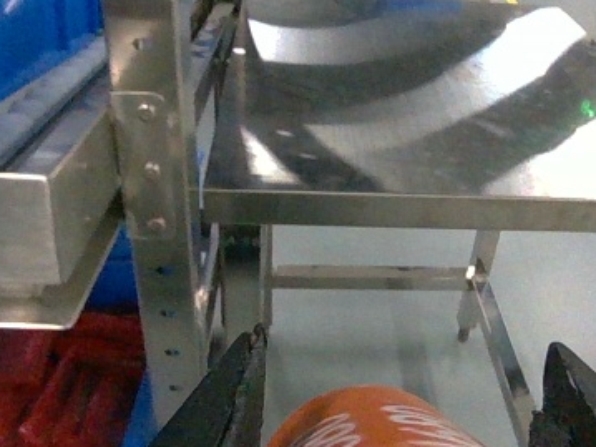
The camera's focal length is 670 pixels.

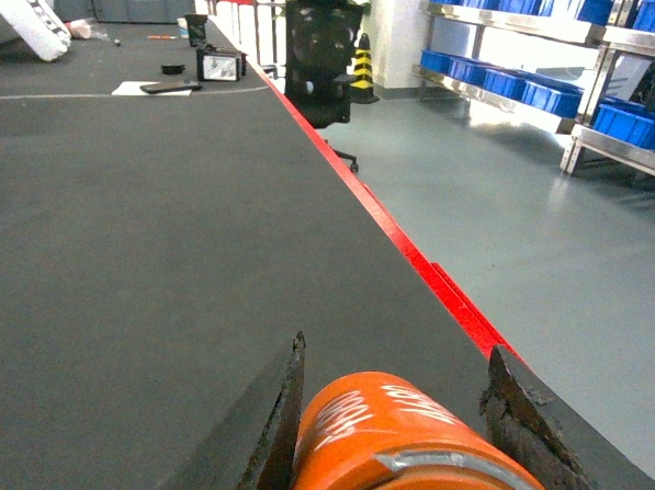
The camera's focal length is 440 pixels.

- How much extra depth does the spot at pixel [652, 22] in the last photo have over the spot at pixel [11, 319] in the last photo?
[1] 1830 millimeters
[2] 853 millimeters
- [1]
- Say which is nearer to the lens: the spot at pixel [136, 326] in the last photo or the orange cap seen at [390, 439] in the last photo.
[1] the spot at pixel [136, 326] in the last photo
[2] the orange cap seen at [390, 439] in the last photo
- [2]
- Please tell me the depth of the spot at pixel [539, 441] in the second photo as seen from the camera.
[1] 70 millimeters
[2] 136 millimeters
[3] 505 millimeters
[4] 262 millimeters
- [1]
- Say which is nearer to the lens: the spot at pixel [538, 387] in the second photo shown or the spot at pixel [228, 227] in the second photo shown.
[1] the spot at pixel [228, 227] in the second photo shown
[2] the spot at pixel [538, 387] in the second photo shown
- [2]
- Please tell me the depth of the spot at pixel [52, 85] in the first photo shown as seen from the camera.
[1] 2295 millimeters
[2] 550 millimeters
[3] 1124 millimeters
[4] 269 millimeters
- [2]
